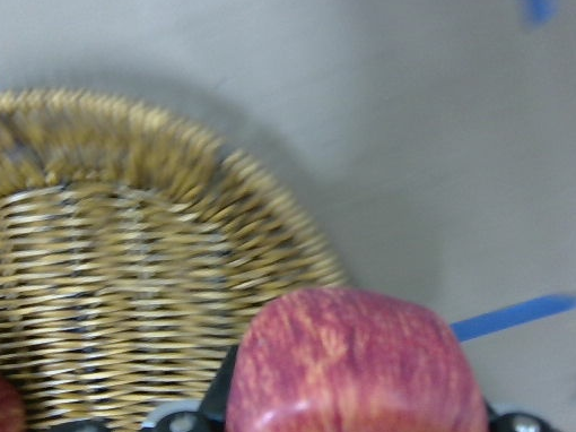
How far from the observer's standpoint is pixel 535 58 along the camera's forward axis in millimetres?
236

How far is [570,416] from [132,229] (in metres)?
0.229

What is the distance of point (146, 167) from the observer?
237 mm

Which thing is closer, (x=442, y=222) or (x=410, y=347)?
(x=410, y=347)

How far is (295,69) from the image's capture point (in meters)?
0.239

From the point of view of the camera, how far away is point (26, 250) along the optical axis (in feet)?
0.813

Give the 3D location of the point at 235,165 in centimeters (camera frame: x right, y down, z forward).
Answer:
(-2.4, -2.3, 23.9)

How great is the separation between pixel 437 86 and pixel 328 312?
0.508 ft

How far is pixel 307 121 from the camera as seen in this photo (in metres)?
0.242

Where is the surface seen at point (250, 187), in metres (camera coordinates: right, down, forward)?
(-0.017, -0.013, 0.239)

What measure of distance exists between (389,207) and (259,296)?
73 millimetres

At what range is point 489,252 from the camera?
0.248 m

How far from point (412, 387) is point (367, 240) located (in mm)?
145

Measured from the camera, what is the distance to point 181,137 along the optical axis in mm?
231

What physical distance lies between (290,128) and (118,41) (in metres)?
0.088

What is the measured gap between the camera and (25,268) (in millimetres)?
249

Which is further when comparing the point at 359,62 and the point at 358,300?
the point at 359,62

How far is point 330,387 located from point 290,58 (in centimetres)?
17.0

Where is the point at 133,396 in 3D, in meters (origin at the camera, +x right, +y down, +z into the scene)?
(-0.074, 0.086, 0.255)

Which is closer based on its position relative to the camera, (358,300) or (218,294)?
(358,300)

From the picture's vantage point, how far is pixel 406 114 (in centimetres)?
24.1
